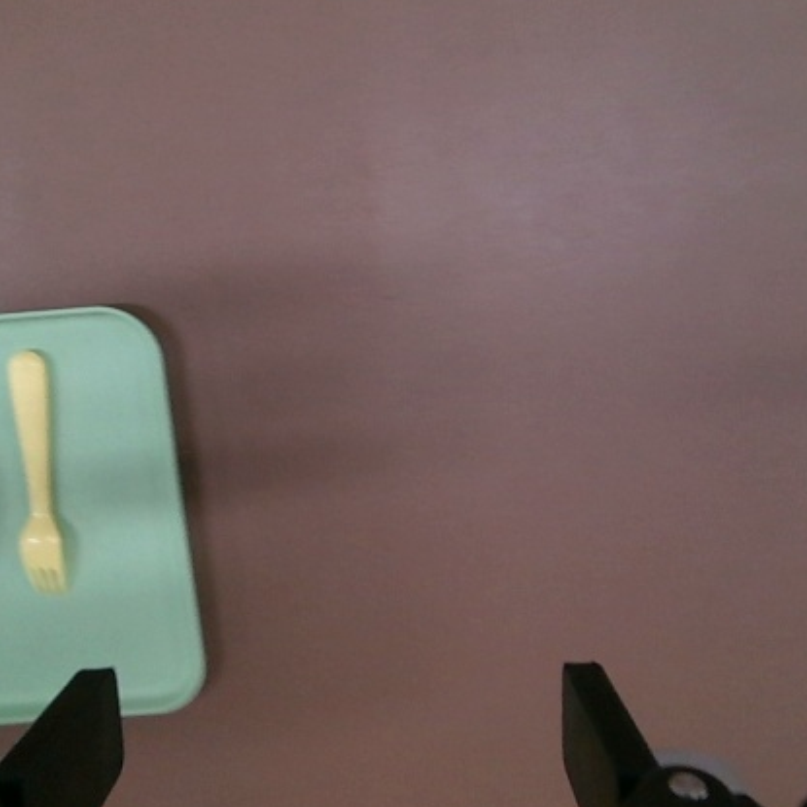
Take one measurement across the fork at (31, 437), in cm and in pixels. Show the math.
Real size: about 15.5 cm
Edges: (23, 351), (46, 593)
Apparent size = sqrt((46 - 23)^2 + (593 - 351)^2) = 243 px
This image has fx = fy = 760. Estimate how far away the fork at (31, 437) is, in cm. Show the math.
Distance = focal length * real size / apparent size = 760 * 15.5 / 243 = 48.5 cm
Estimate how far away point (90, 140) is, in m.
0.426
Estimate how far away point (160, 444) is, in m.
0.459
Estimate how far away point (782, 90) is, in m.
0.422
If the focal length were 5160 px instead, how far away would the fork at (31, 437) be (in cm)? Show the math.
Distance = focal length * real size / apparent size = 5160 * 15.5 / 243 = 329.1 cm
